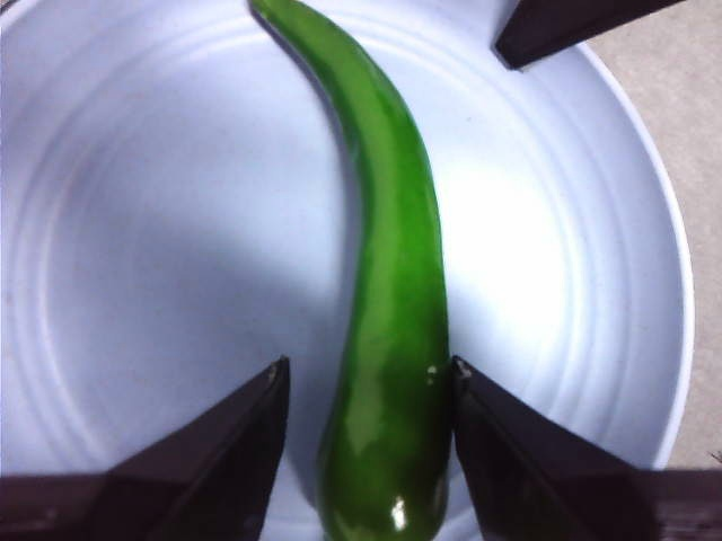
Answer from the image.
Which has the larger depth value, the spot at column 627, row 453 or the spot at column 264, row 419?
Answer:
The spot at column 627, row 453
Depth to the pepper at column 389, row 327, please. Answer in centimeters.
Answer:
13.4 cm
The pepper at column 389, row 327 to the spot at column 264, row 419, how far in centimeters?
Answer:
4.1 cm
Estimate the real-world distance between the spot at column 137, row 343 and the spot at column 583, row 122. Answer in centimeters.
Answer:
17.6 cm
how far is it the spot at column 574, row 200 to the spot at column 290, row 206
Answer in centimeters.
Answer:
10.6 cm
